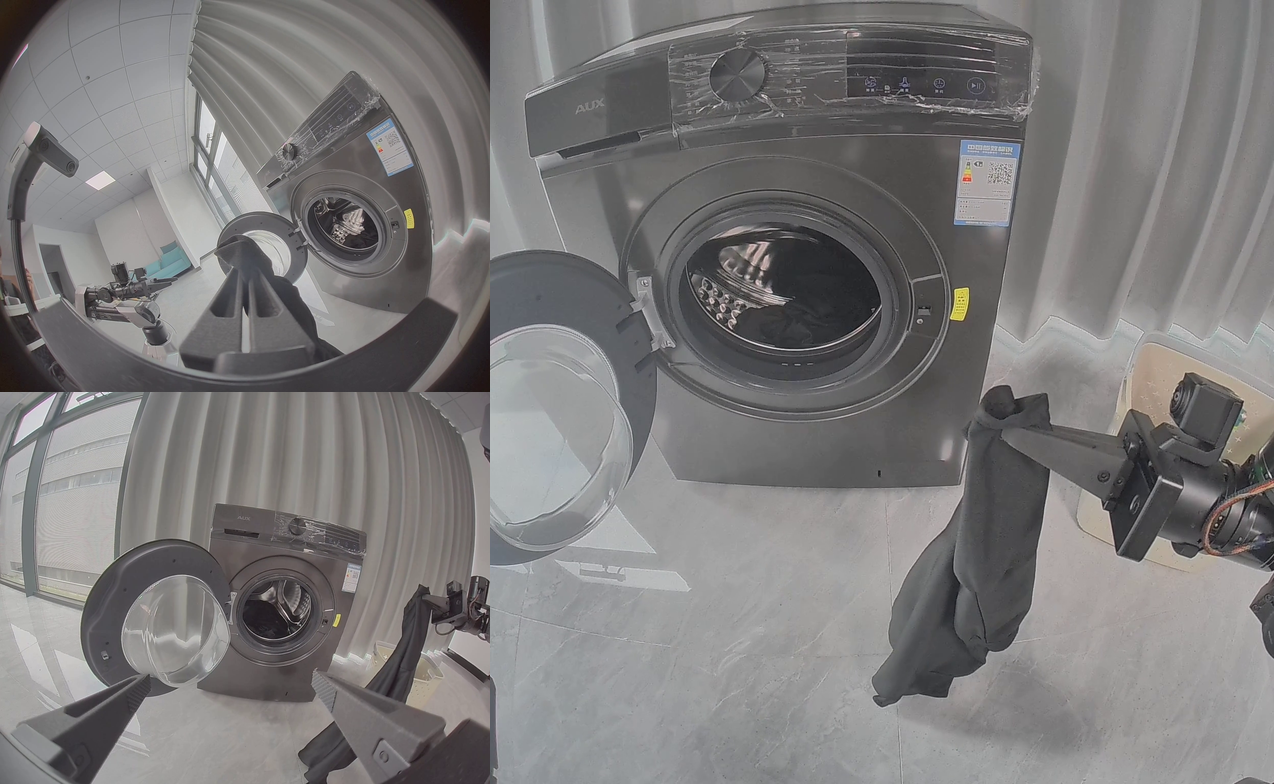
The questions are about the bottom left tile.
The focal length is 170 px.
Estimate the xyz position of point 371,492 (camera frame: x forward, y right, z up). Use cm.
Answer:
(94.7, 88.0, 65.0)

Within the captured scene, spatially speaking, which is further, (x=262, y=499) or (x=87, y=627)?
(x=262, y=499)

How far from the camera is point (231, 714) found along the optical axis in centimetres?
65.0

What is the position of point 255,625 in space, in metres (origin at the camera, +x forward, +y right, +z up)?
(0.855, 0.051, -0.188)

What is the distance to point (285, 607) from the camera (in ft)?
3.073

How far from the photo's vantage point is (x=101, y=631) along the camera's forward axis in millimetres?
266

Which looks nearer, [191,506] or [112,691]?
[112,691]

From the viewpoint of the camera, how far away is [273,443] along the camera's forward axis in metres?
0.857

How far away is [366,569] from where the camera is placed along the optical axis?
1061 millimetres

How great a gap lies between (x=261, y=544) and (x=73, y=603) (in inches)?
74.09

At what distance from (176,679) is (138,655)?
0.340ft

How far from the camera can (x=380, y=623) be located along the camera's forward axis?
1143 mm

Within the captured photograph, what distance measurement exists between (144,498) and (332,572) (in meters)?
1.082

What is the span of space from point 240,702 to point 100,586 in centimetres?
75.9

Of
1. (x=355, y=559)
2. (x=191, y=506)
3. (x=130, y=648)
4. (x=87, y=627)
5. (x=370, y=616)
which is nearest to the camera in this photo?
(x=87, y=627)

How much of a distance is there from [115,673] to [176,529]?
0.847m

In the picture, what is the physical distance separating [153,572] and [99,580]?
0.111 m

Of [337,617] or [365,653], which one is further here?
[365,653]

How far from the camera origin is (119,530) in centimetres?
97.1

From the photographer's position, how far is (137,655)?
32.3cm

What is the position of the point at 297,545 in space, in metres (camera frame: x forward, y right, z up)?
(0.577, 0.183, 0.146)

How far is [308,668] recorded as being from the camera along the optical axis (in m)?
0.701

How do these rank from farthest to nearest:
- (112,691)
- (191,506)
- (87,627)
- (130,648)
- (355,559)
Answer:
(191,506), (355,559), (130,648), (87,627), (112,691)
